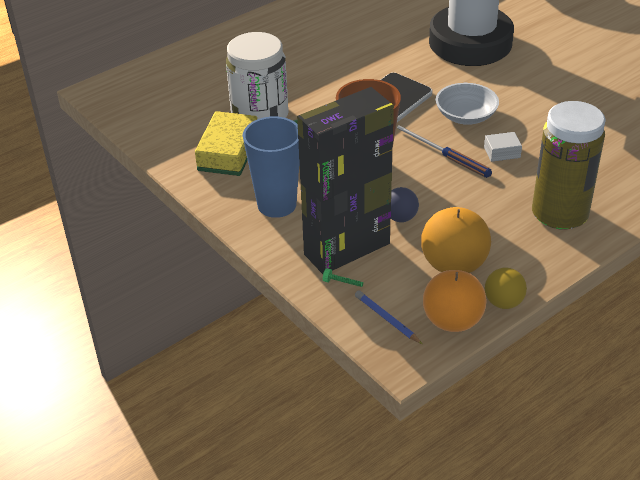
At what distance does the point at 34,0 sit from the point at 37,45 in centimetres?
6.6

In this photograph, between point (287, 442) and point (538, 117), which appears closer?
point (538, 117)

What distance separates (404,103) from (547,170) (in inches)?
10.98

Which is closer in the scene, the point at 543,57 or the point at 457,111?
the point at 457,111

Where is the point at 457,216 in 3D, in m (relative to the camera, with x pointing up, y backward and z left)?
(0.025, -1.080, -0.143)

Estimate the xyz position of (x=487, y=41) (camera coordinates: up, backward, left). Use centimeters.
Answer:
(26.8, -139.5, -22.6)

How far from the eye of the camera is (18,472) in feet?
5.677

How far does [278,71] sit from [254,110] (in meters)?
0.059

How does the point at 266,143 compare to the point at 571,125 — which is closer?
the point at 571,125

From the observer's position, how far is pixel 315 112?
102.0cm

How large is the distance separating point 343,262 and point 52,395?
918mm

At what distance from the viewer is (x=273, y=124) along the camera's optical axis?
1167mm

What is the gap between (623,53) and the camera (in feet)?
4.687

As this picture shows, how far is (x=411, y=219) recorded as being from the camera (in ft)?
3.886

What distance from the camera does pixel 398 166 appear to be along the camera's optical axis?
1257mm

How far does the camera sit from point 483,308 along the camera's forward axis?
1.031 meters

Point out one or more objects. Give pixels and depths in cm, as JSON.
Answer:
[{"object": "sponge", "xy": [223, 144], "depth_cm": 124.7}, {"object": "pencil", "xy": [386, 316], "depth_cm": 106.4}]

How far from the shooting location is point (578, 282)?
1.104 metres
